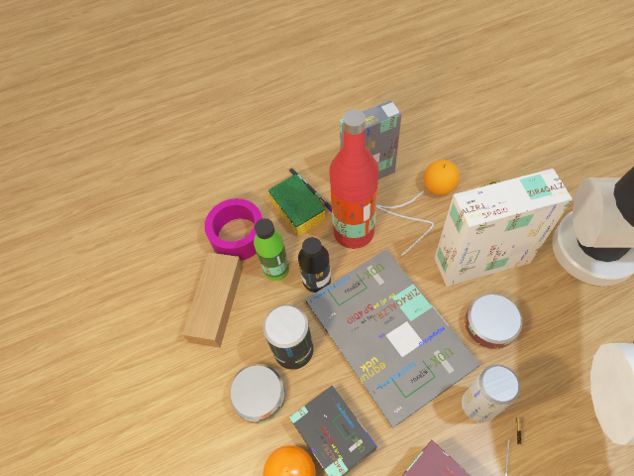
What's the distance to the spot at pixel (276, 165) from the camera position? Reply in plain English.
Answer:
Measured from the camera, the spot at pixel (276, 165) is 104.1 cm away.
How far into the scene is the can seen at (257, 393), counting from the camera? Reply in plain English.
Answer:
The can seen at (257, 393) appears at a camera distance of 78.6 cm.
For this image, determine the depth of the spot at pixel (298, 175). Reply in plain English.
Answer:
Measured from the camera, the spot at pixel (298, 175) is 101.5 cm away.
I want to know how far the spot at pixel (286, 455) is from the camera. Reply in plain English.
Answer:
Judging by eye, the spot at pixel (286, 455) is 71.3 cm from the camera.
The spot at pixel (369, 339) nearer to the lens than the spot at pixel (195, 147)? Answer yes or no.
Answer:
Yes.
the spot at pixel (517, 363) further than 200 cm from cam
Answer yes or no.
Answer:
No.
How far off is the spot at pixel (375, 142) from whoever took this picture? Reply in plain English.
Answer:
The distance from the camera to the spot at pixel (375, 142) is 90.4 cm.
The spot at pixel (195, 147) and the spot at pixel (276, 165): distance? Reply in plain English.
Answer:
Taking depth into account, the spot at pixel (195, 147) and the spot at pixel (276, 165) are 18.1 cm apart.
